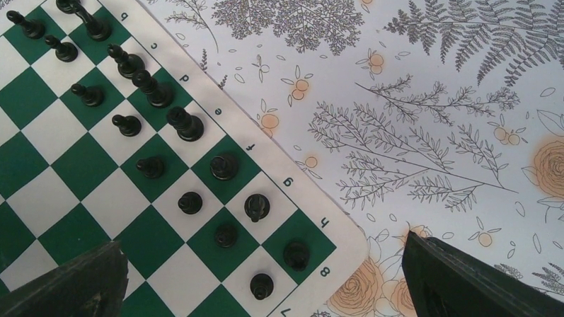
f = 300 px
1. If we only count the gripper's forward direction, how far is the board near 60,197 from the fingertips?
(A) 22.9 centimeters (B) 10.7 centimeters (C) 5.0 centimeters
B
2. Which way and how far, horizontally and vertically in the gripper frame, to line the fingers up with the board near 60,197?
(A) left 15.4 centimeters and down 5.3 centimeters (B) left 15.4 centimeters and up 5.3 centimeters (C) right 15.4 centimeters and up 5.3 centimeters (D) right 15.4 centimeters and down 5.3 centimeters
A
